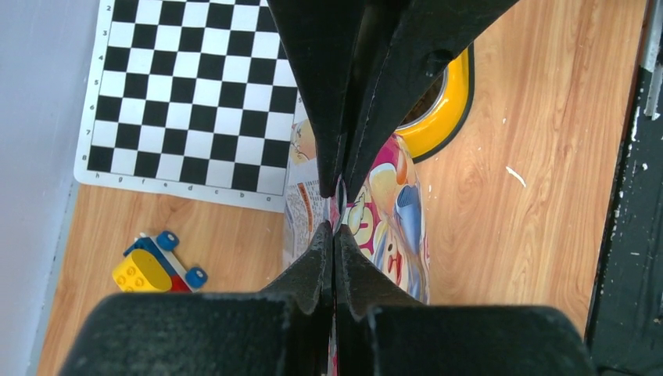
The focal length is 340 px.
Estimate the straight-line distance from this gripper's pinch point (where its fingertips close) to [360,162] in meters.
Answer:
0.040

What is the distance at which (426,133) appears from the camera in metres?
0.405

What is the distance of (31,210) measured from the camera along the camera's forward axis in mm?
458

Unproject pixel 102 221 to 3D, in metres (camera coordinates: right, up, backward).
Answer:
(-0.340, -0.043, -0.484)

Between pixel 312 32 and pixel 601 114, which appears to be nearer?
pixel 312 32

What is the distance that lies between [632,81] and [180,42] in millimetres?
595

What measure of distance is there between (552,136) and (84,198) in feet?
2.119

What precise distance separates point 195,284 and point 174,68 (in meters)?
0.304

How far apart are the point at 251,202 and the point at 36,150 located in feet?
0.973

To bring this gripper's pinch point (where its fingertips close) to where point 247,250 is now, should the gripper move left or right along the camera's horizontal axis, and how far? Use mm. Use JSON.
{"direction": "left", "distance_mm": 120}

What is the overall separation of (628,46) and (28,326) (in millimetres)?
888

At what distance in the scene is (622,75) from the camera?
1.348ft

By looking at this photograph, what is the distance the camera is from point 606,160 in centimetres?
40.9

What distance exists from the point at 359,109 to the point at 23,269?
1.916 ft

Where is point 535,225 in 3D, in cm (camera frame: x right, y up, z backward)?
(24.5, -4.3, -41.5)

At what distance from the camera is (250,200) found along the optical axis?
45.8cm

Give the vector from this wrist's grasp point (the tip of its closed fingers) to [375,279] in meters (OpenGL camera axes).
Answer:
(0.011, -0.005, 0.061)

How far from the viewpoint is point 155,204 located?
47.5 centimetres

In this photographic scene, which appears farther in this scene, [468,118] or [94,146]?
[94,146]

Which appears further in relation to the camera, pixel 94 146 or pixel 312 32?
pixel 94 146

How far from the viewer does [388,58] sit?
0.274ft

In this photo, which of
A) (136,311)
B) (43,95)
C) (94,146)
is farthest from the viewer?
(94,146)

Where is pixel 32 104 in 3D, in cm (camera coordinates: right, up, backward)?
(-39.4, 11.2, -43.2)

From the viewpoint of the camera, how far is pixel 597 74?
1.359 feet

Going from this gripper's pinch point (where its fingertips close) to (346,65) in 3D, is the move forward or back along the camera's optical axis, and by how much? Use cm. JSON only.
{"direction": "back", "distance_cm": 6.4}

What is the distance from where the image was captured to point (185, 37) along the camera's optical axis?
48.1cm

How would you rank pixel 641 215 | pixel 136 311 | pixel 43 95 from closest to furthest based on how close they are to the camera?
pixel 136 311
pixel 641 215
pixel 43 95
